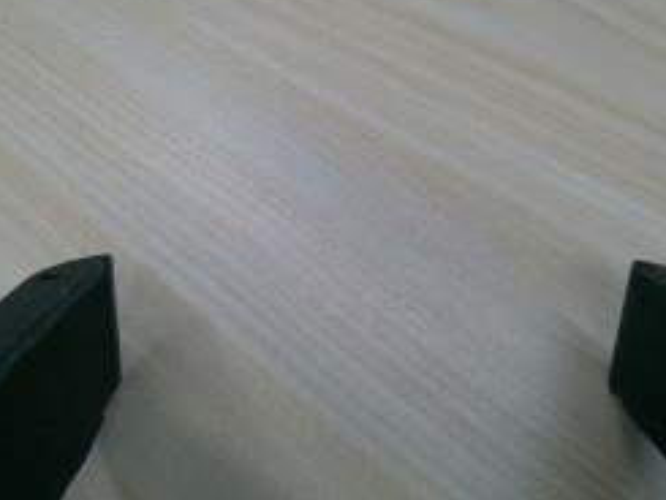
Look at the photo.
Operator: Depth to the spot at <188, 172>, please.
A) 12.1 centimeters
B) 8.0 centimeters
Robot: A
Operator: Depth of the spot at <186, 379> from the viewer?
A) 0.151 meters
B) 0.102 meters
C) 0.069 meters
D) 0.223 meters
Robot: B
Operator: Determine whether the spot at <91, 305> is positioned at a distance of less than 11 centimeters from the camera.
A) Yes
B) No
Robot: A
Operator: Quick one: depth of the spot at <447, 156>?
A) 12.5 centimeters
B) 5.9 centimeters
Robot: A
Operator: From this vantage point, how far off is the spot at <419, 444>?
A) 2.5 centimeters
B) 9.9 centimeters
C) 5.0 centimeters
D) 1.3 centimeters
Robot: B
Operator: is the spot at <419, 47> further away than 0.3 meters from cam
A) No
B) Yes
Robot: A
